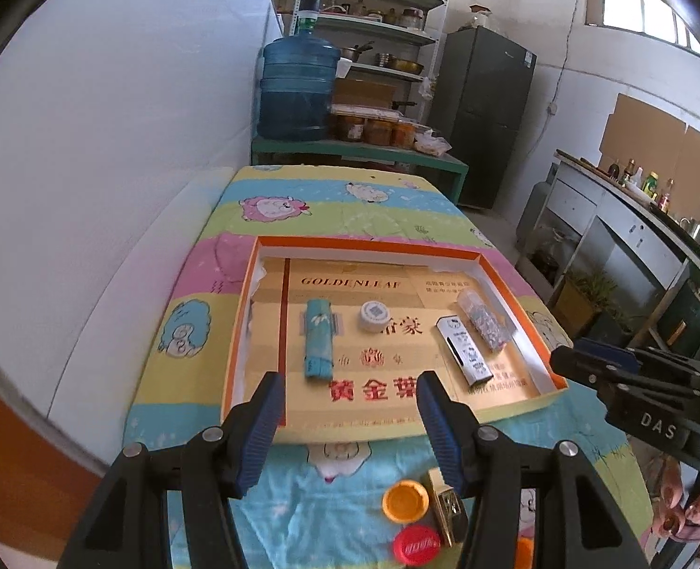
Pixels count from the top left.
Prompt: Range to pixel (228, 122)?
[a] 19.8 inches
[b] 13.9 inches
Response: a

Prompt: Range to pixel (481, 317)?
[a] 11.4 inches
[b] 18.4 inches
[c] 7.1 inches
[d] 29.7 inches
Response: a

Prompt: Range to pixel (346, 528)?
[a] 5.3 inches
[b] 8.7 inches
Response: a

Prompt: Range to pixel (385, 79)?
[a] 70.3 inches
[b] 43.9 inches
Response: a

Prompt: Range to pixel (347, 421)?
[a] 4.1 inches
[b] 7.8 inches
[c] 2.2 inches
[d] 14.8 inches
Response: b

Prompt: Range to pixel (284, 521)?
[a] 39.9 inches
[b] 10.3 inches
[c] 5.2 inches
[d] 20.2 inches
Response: c

